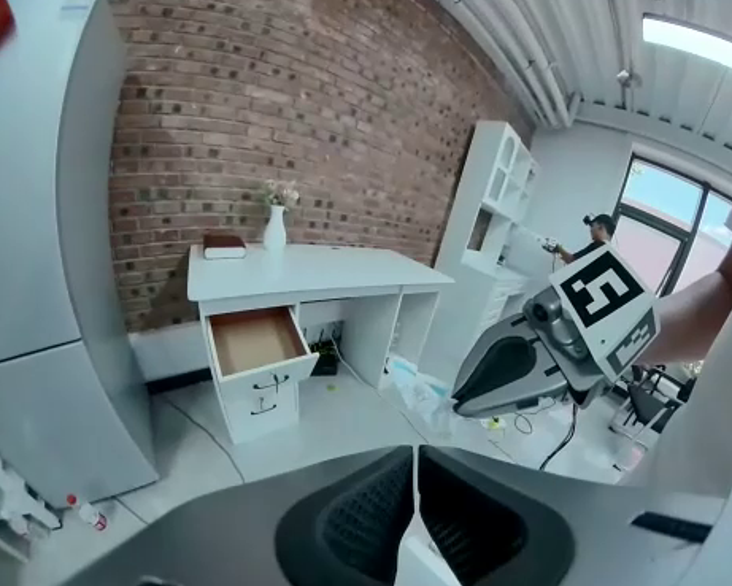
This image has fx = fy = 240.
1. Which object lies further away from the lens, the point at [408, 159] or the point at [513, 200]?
the point at [513, 200]
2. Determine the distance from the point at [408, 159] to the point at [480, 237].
131 centimetres
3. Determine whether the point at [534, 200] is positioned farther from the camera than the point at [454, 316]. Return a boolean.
true
